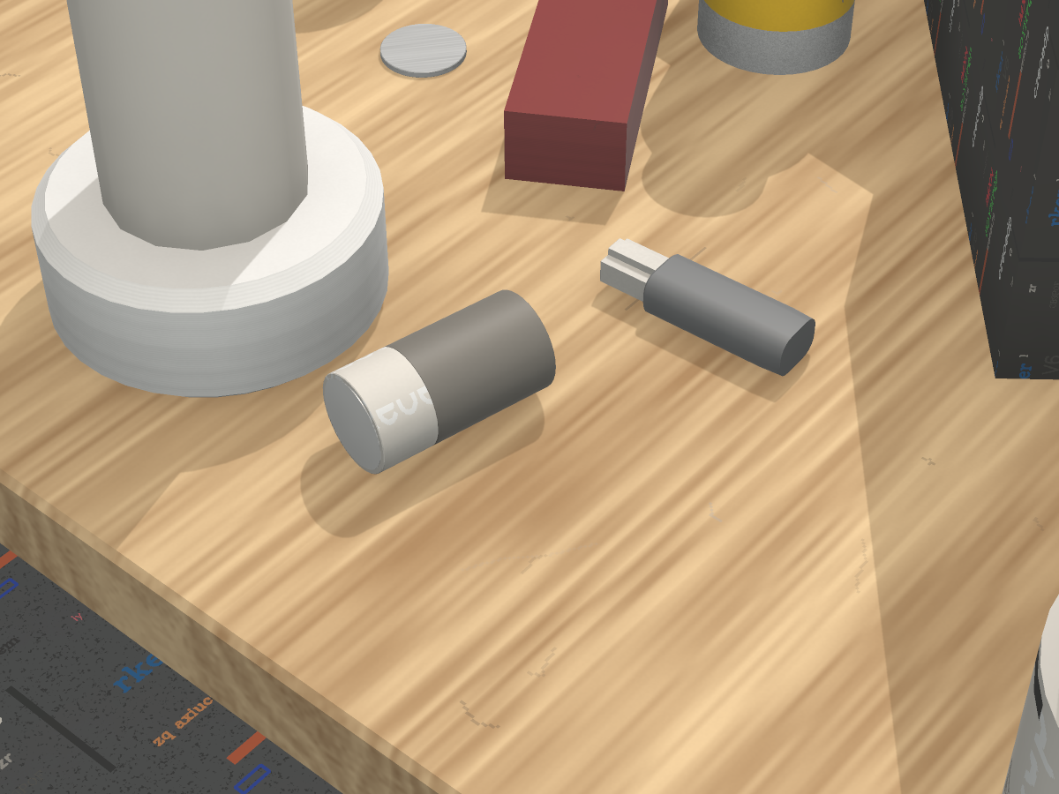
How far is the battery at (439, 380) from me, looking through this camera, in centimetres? 48.9 centimeters
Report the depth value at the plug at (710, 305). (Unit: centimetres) 52.4 centimeters
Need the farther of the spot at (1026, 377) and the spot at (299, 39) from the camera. The spot at (299, 39)
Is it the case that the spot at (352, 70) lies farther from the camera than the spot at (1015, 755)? Yep
